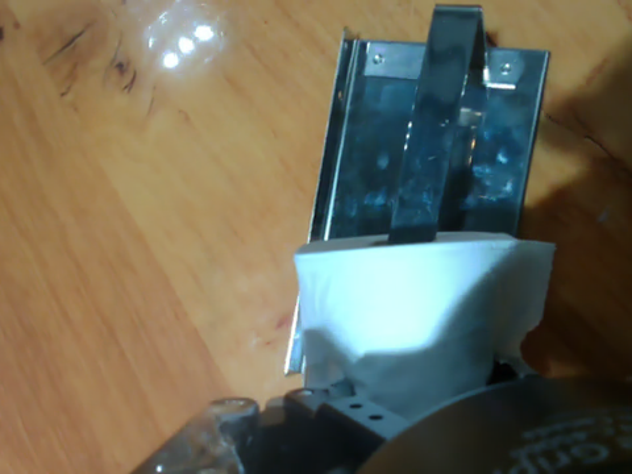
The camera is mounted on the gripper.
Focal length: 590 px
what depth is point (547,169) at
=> approx. 29.8 centimeters
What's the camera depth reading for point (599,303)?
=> approx. 29.0 centimeters
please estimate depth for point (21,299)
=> approx. 36.6 centimeters
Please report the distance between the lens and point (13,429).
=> approx. 36.2 centimeters
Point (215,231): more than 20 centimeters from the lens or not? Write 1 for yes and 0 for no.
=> 1
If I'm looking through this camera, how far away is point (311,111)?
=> approx. 32.8 centimeters
